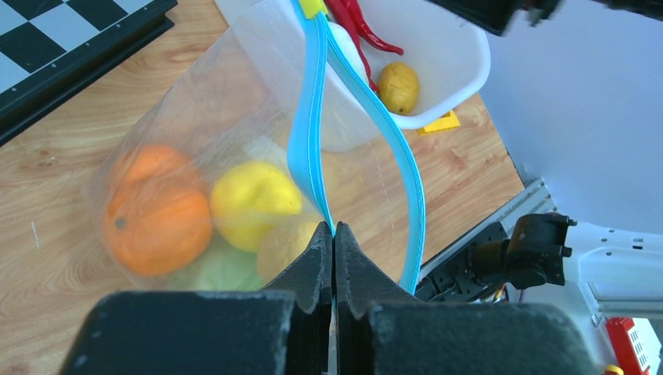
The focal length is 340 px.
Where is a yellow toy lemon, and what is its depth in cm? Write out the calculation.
Location: (256, 198)
Edges: (219, 231), (284, 173)
Apparent size = sqrt((284 - 219)^2 + (231 - 173)^2) = 87 px
True size ≈ 6.6 cm
Distance = focal length * true size / apparent size = 340 * 6.6 / 87 = 25.8 cm
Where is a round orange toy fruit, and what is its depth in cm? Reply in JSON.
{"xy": [157, 218], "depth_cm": 23.4}
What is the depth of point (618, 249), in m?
0.375
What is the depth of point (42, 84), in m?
0.278
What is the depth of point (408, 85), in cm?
49.3
